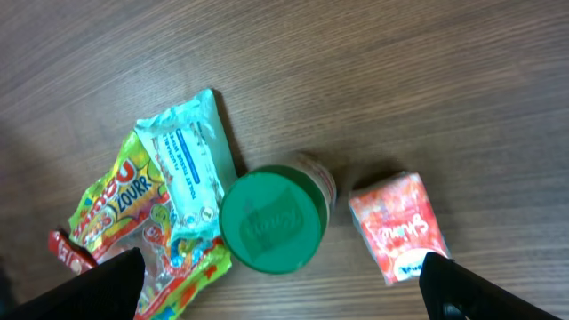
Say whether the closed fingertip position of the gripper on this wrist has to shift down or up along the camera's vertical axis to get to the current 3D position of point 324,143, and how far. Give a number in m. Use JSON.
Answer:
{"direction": "up", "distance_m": 0.048}

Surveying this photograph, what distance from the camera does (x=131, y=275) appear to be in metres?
0.087

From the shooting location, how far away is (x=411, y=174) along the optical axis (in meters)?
0.202

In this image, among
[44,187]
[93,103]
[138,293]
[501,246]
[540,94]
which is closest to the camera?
[138,293]

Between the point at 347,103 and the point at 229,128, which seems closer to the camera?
the point at 347,103

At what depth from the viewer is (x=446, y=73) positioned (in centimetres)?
20.7

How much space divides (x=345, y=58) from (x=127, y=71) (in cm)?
21.3

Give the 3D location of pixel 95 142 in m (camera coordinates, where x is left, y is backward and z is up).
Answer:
(0.204, -0.313, 0.018)

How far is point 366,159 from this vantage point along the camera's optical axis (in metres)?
0.233

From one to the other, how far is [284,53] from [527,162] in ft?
0.647

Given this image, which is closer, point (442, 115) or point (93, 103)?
point (442, 115)

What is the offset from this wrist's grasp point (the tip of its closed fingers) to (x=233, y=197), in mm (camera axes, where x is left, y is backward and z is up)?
(30, -85, 11)

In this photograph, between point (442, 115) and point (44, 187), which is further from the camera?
point (44, 187)

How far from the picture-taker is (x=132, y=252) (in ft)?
0.291

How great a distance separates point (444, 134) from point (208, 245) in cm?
21.3

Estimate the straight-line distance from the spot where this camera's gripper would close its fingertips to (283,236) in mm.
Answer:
79

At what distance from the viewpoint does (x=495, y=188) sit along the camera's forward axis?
210 mm

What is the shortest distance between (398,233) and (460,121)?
0.093 metres

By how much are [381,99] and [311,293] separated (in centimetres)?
18.4

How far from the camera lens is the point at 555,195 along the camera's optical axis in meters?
0.200

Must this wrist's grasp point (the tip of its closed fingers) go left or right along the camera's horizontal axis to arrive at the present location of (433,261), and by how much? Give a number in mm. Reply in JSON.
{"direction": "right", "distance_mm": 46}

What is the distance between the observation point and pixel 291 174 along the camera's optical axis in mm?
173

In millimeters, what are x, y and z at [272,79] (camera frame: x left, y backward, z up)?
(8, -245, 67)

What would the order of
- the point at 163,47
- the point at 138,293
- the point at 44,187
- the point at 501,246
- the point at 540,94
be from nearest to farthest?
the point at 138,293 → the point at 540,94 → the point at 501,246 → the point at 163,47 → the point at 44,187

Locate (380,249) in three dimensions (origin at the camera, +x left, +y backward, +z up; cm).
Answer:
(-7.3, -21.1, -6.6)

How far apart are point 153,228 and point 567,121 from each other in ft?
1.115

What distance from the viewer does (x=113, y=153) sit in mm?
308
